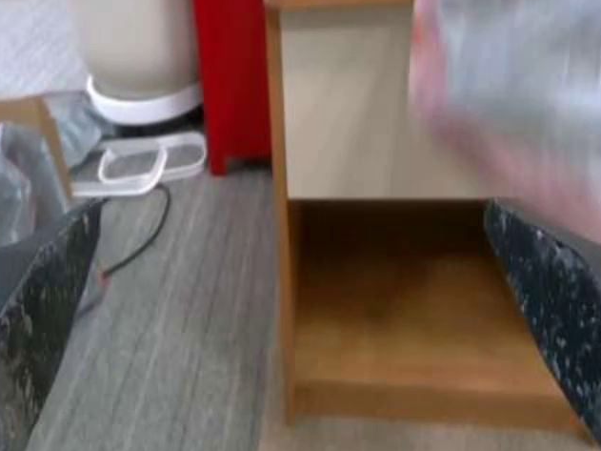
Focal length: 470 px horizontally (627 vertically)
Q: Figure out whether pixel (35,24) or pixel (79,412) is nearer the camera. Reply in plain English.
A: Looking at pixel (79,412) and pixel (35,24), what sits nearer the lens is pixel (79,412).
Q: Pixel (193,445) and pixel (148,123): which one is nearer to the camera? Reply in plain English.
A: Between pixel (193,445) and pixel (148,123), the one more in the foreground is pixel (193,445).
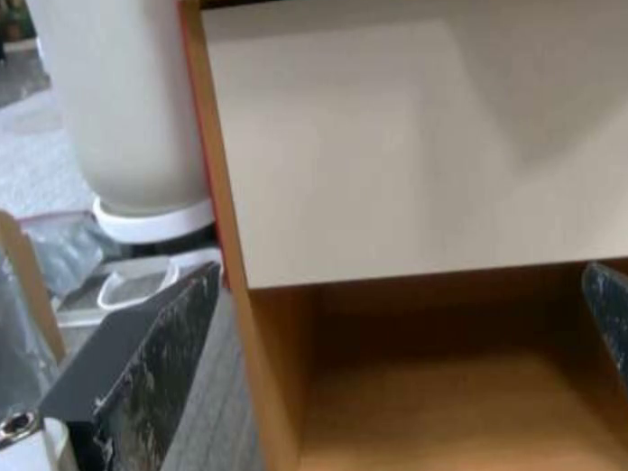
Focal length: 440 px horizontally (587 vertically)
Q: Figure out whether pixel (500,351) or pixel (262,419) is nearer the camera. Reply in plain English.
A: Looking at pixel (262,419) and pixel (500,351), what sits nearer the lens is pixel (262,419).
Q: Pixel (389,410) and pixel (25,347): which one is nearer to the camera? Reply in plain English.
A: Between pixel (389,410) and pixel (25,347), the one more in the foreground is pixel (389,410).
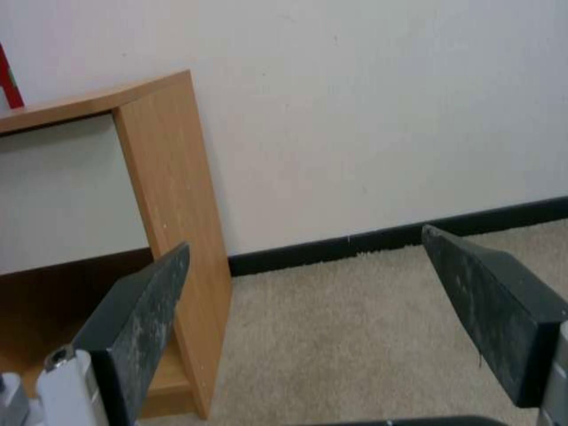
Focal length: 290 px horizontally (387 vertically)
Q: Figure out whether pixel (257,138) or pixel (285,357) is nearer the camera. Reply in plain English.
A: Looking at pixel (285,357) and pixel (257,138), what sits nearer the lens is pixel (285,357).
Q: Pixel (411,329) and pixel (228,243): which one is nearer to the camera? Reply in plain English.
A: Between pixel (411,329) and pixel (228,243), the one more in the foreground is pixel (411,329).
